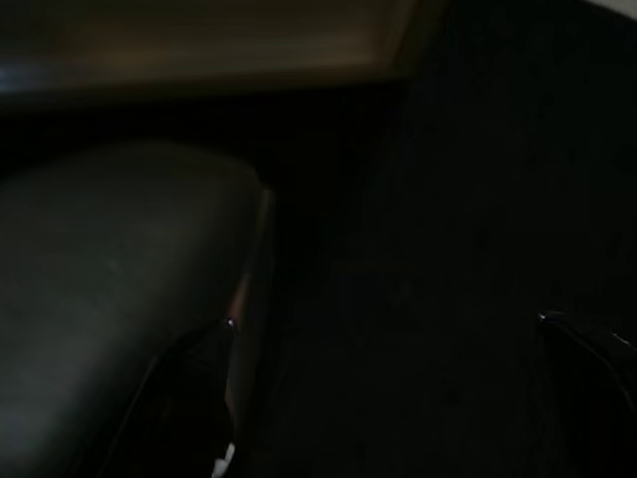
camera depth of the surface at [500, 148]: 48.6 centimetres.
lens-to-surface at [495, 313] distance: 45.5 centimetres.
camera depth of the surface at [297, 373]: 43.0 centimetres.
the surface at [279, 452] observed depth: 41.8 centimetres.
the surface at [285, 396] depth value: 42.6 centimetres.
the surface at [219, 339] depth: 10.4 centimetres.
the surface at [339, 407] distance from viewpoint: 42.9 centimetres.
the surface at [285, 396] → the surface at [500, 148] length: 29.4 centimetres.
